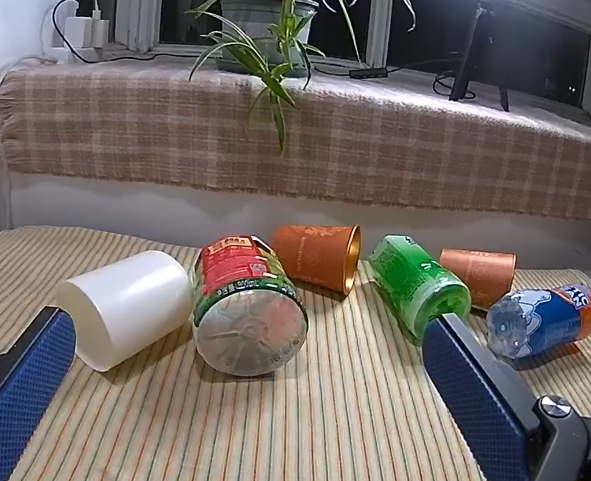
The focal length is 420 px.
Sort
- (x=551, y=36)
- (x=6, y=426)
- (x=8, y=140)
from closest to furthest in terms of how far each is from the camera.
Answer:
1. (x=6, y=426)
2. (x=8, y=140)
3. (x=551, y=36)

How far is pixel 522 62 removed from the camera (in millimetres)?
1233

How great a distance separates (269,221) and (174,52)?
829mm

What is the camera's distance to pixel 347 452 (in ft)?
0.871

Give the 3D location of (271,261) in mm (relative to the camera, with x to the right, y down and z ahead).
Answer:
(-19, 16, 338)

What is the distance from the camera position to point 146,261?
1.058 feet

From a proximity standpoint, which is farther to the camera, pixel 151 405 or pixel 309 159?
pixel 309 159

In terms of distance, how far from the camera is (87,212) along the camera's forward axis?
1.678ft

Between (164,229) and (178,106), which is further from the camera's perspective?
(164,229)

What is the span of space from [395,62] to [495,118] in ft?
2.651

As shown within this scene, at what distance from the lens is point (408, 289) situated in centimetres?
38.5

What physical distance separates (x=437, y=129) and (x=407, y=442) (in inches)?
14.47

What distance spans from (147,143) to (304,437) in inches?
14.74

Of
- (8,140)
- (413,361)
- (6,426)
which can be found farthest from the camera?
(8,140)

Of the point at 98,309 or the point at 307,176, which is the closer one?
the point at 98,309

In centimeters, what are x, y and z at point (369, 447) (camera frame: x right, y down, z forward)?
(5.5, 14.7, 27.2)

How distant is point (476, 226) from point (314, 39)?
2.849 feet

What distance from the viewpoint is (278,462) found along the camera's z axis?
25.1 centimetres

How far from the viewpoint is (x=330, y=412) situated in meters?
0.299

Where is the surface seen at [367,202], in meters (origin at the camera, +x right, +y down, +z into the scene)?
(0.092, -0.047, 0.530)

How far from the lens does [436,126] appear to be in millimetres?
492

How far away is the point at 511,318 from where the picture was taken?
35.7cm

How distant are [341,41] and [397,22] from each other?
191 mm
